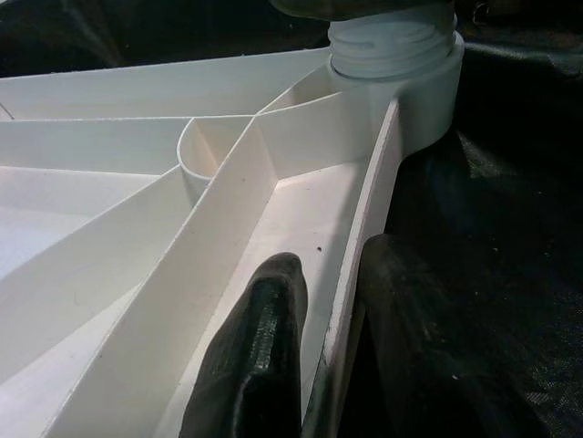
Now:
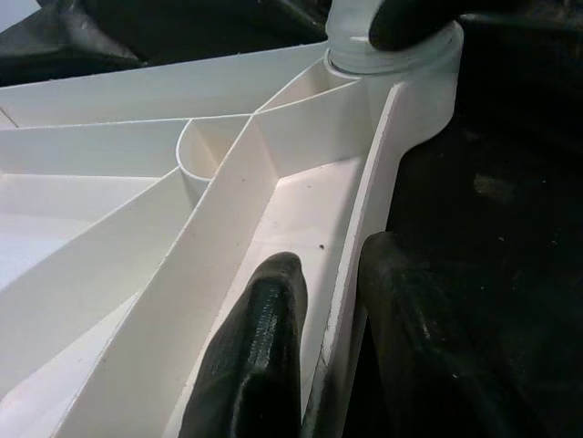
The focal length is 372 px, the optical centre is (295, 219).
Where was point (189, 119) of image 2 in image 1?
[191, 118]
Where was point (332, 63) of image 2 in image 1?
[335, 68]
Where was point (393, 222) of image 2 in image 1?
[391, 224]
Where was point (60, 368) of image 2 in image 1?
[51, 365]
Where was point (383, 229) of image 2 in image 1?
[381, 231]
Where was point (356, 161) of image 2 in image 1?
[356, 165]
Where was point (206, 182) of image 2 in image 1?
[206, 181]
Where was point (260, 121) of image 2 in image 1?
[261, 123]
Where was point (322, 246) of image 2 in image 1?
[319, 248]
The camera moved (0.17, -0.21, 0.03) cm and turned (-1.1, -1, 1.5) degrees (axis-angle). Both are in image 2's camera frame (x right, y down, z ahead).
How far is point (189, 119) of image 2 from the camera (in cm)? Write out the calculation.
In image 1: (191, 118)
Lens distortion: small
With the camera's turn undone = (191, 118) rotated by (1.1, 1, -1.5) degrees = (195, 113)
Parallax in x = 195 − 189 = 6 px, too small to triangulate
Depth by eye ≈ 17.6 cm
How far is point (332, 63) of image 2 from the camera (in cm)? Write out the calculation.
In image 1: (335, 68)
Lens distortion: small
With the camera's turn undone = (335, 68) rotated by (1.1, 1, -1.5) degrees = (338, 58)
Parallax in x = 338 − 332 = 6 px, too small to triangulate
Depth by eye ≈ 14.7 cm
